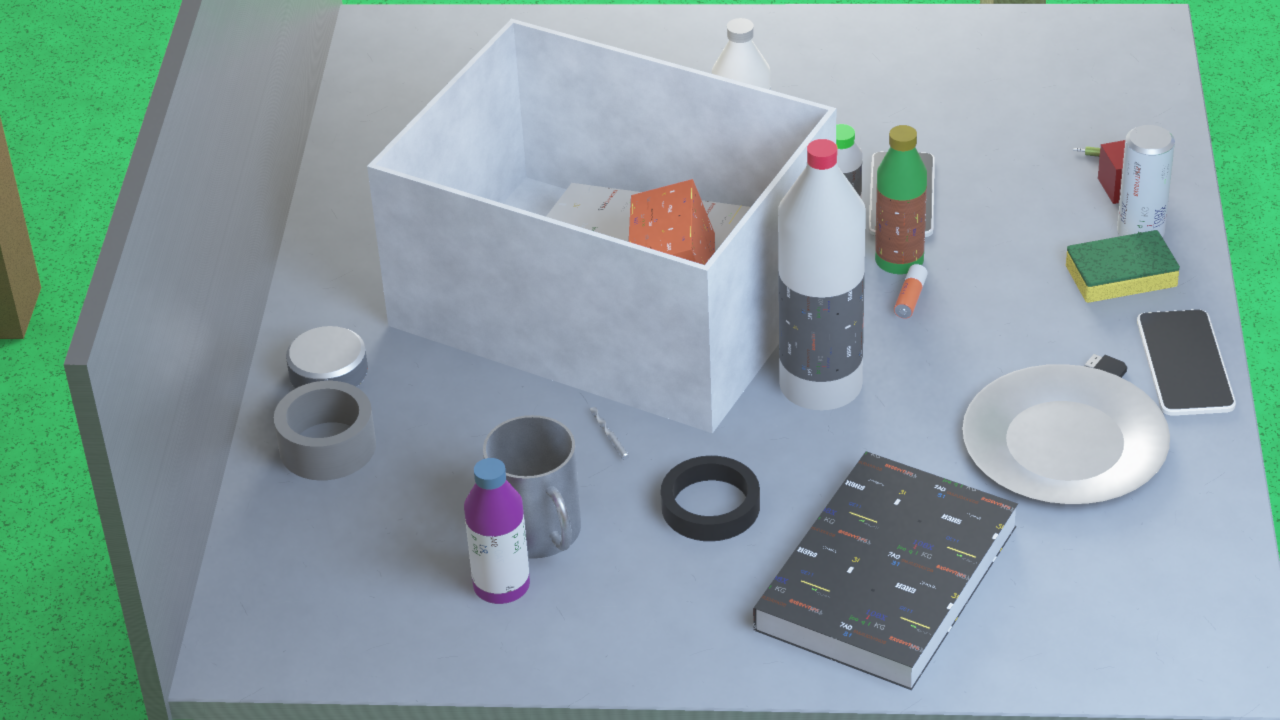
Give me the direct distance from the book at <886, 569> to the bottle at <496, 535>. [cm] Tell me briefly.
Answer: About 38 centimeters, straight-line.
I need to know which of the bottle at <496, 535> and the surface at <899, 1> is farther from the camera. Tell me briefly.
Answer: the surface at <899, 1>
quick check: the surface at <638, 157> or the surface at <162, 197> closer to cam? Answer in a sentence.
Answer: The surface at <162, 197> is in front.
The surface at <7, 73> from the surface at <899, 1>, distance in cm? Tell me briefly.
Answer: About 152 centimeters.
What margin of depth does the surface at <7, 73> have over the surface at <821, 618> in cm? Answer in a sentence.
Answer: It's 201 centimeters deeper.
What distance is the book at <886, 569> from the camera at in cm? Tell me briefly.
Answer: 266 centimeters, roughly.
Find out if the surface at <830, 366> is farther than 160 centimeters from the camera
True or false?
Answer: True
